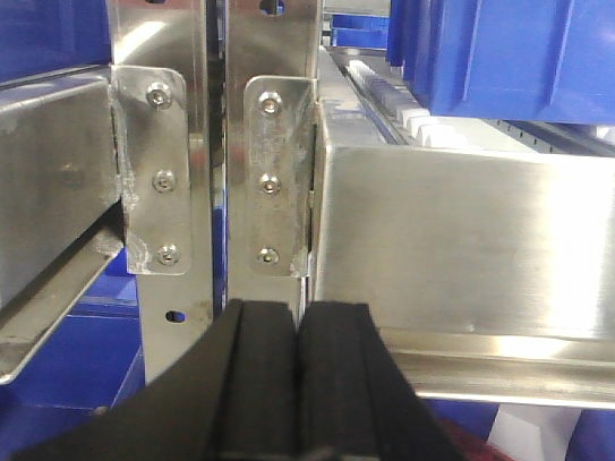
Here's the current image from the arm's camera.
Out of the spot at (511,67) and the spot at (45,97), closest to the camera is the spot at (45,97).
Of the spot at (504,454) and the spot at (135,415), the lower depth value goes to the spot at (135,415).
Measured in 3D, the distance from the spot at (511,67) to the spot at (357,428) is 418 millimeters.
Relative to the camera, the spot at (268,229) sits at a depth of 338 millimeters.
The estimated distance from the spot at (45,97) to the spot at (197,436) is 205 millimeters.
Seen from the camera, the spot at (357,428) lies at a depth of 77 millimeters.
